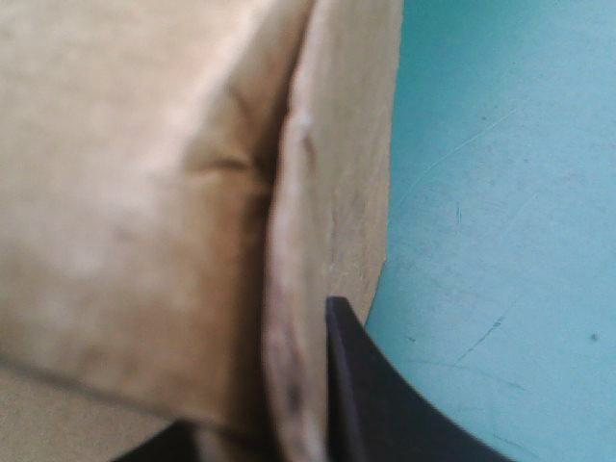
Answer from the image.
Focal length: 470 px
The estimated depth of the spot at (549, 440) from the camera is 0.185 metres.
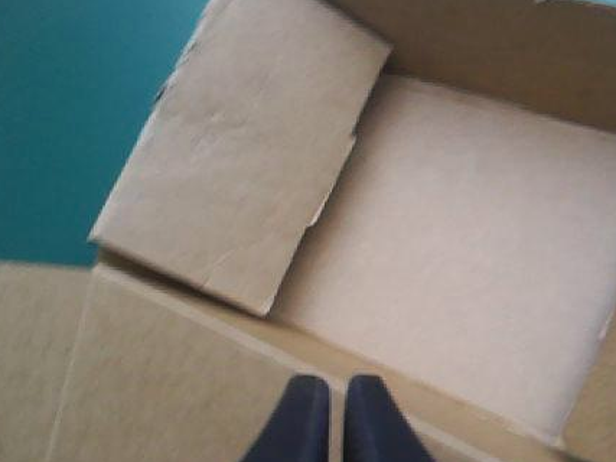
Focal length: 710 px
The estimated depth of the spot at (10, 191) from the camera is 0.446 metres.
